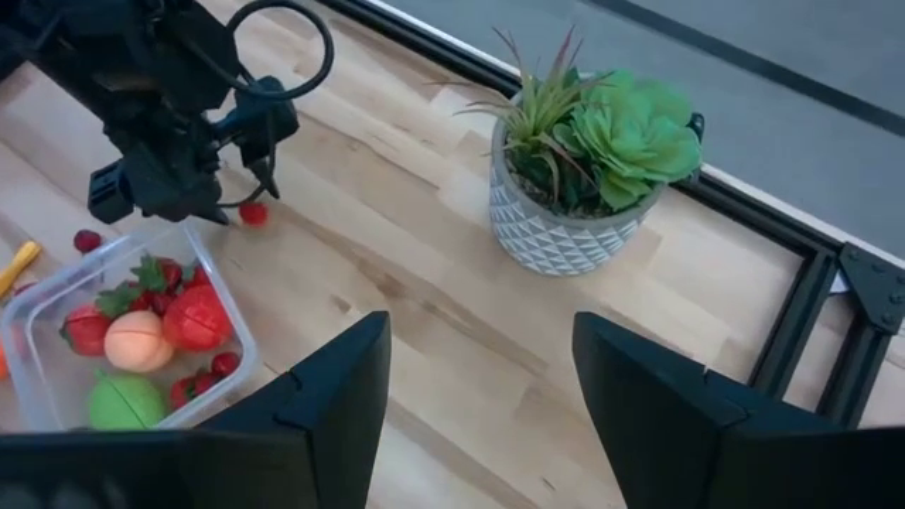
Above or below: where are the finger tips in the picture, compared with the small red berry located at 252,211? below
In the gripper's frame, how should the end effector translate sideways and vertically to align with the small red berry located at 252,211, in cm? left 20.5 centimetres and down 6.4 centimetres
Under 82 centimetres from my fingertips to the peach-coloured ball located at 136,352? yep
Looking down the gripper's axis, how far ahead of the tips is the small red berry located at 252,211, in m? approximately 0.340 metres
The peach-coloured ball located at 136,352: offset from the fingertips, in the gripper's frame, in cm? left 26.6 centimetres, down 15.1 centimetres and forward 22.3 centimetres
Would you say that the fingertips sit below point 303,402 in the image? nope
